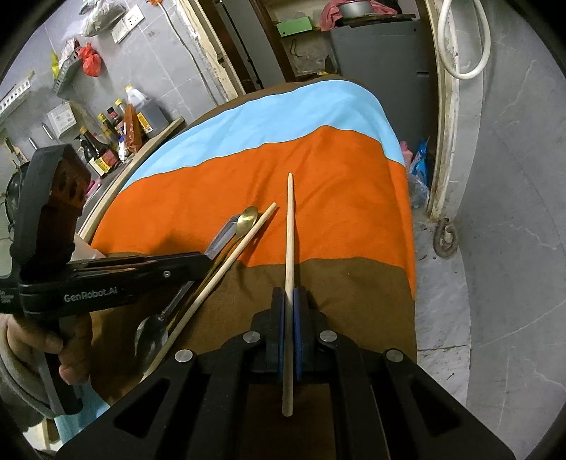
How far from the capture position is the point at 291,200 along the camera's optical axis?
6.66 inches

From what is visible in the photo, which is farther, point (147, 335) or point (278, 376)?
point (147, 335)

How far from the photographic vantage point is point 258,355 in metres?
0.072

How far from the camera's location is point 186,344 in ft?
0.407

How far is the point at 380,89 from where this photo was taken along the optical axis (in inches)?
29.52

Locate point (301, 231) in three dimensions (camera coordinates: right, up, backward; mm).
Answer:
(12, 5, -154)

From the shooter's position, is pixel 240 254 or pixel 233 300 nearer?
pixel 233 300

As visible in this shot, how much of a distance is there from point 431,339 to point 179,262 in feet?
2.763

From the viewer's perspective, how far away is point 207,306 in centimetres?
13.8

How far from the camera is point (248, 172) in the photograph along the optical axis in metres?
0.223

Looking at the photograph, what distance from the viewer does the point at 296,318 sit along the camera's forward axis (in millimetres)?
91

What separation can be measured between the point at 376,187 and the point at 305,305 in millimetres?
122

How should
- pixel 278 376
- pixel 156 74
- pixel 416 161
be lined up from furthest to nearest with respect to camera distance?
pixel 416 161 > pixel 156 74 > pixel 278 376

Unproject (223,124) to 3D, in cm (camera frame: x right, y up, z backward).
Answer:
(-10.5, 19.5, -32.5)

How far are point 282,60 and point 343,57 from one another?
3.310ft

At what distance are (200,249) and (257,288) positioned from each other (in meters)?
0.073

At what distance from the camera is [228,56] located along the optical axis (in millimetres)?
524

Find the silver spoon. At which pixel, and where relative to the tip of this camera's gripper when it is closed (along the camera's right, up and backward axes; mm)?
(152, 333), offset (-96, -32, 4)
